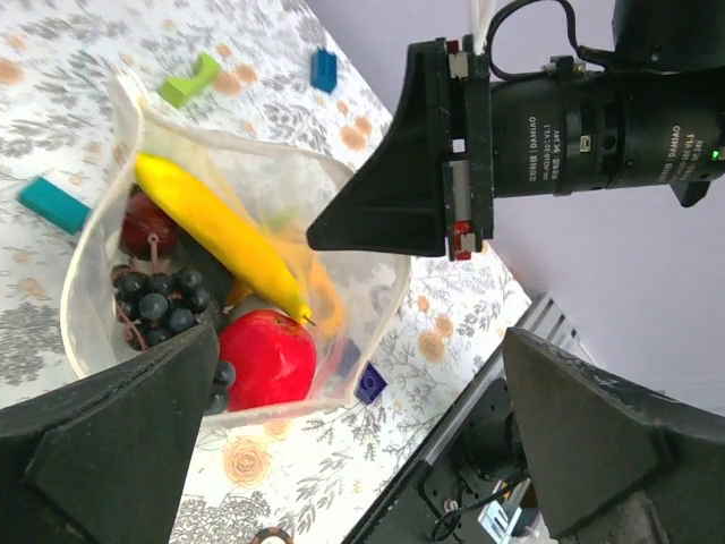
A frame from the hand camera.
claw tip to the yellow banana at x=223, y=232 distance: 9.5 inches
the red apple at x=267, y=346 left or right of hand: left
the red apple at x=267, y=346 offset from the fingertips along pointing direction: 3.7 inches
